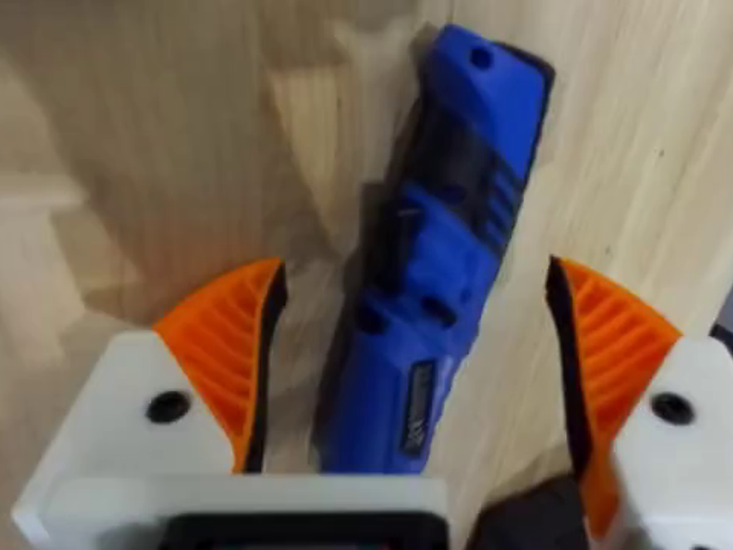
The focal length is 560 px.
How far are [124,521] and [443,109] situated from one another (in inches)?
5.32

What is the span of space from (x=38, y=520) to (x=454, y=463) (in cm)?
24.2

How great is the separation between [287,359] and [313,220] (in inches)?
2.44

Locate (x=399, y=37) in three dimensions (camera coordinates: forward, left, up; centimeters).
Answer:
(18.2, -1.1, 7.8)

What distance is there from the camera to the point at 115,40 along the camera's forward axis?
15.1 centimetres

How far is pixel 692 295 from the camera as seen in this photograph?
0.35 metres

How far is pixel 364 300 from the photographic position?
0.20m

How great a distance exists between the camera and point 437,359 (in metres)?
0.20

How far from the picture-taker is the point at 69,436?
13.9 centimetres

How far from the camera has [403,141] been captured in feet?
0.66

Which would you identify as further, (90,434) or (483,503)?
(483,503)

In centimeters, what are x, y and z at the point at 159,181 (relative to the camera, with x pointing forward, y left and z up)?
(17.5, 6.2, 2.9)

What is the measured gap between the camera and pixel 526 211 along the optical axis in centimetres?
24.6

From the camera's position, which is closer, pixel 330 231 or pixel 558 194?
pixel 330 231

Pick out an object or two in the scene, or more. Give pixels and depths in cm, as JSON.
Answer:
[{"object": "blue screwdriver", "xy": [439, 262], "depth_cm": 18.7}]

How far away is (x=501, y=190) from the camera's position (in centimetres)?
18.2

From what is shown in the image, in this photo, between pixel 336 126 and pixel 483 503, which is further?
pixel 483 503

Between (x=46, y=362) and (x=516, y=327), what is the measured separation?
0.669 ft
